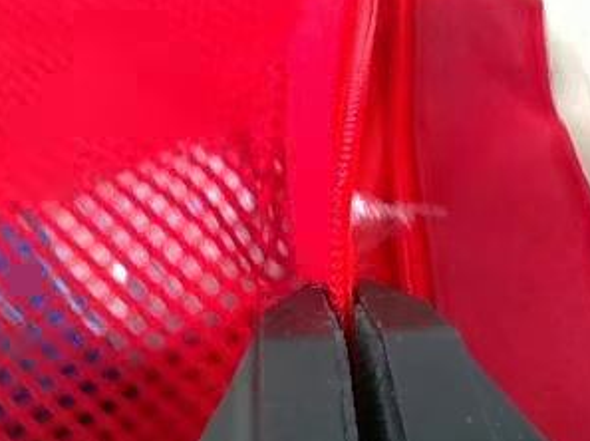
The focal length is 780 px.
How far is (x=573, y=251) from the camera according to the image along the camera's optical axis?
0.140m

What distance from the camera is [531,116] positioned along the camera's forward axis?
0.521 ft

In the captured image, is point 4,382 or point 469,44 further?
point 469,44

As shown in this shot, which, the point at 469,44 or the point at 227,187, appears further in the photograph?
the point at 469,44

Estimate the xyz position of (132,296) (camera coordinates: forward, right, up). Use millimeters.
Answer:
(111, -23, -11)

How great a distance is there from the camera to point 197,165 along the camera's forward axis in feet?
0.413

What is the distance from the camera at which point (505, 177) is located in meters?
0.144

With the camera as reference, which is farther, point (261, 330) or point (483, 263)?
point (483, 263)

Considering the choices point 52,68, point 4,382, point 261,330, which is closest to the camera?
point 261,330

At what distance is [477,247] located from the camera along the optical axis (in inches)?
5.15

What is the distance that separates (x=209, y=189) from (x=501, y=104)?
67 mm

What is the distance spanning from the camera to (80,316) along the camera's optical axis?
109 millimetres

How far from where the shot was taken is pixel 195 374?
0.348 ft

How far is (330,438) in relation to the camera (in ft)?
0.209

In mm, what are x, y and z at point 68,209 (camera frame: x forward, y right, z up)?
(121, -35, 2)

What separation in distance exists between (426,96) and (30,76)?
0.075m

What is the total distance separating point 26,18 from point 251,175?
7.3cm

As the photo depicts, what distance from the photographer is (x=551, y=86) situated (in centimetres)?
17.5

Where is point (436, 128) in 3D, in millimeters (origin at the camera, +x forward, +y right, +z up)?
(145, 26, 17)

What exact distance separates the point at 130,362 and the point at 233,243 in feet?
0.078

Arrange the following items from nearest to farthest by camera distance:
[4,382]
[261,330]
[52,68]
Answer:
[261,330], [4,382], [52,68]

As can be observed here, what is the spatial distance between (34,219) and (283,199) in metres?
0.038
